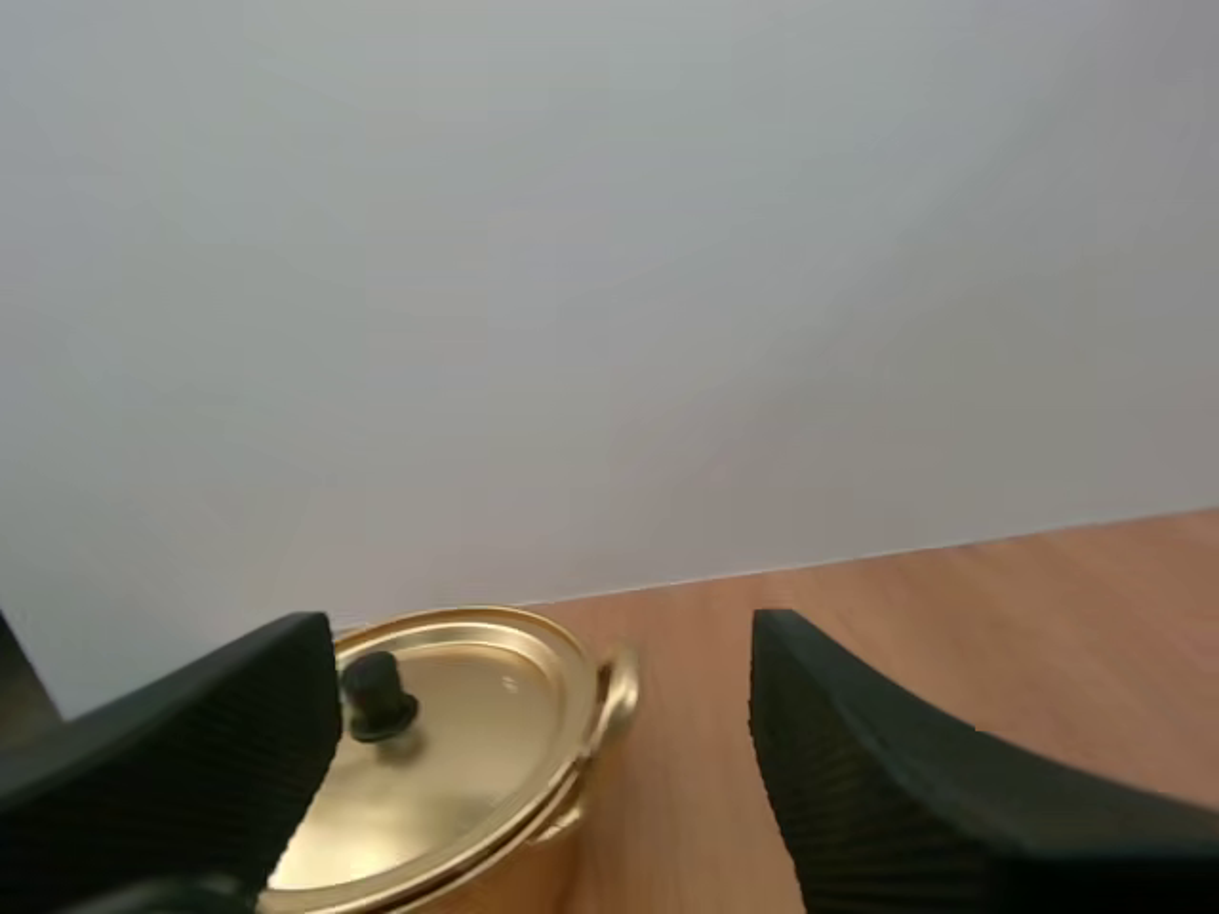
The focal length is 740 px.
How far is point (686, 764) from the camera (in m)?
0.347
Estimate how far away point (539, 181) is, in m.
0.407
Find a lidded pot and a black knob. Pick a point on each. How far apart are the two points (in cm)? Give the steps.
Lidded pot: at (469, 743), depth ≈ 27.5 cm
Black knob: at (376, 694), depth ≈ 27.3 cm
Difference in the image plane ≈ 3.9 cm
Depth difference = 27.5 - 27.3 = 0.2 cm
Distance = sqrt(difference in the image plane^2 + depth difference^2) = sqrt(3.9^2 + 0.2^2) = 3.9 cm
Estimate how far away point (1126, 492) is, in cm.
48.2
